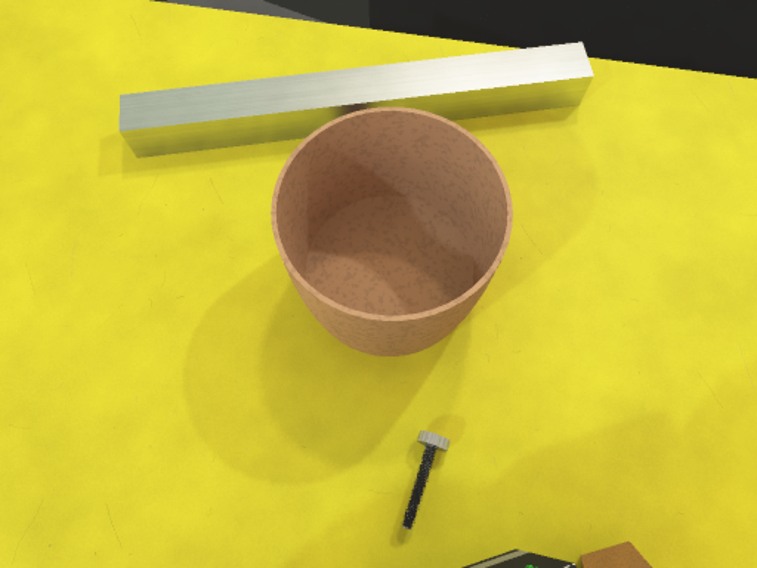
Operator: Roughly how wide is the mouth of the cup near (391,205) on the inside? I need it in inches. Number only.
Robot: 4
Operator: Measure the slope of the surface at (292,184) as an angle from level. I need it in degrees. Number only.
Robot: 89
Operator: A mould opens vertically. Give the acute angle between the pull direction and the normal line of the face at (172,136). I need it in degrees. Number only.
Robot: 90
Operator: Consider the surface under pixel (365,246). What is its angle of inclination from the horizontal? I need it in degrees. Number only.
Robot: 0
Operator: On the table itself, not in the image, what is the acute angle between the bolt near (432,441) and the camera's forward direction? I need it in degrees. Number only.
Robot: 20
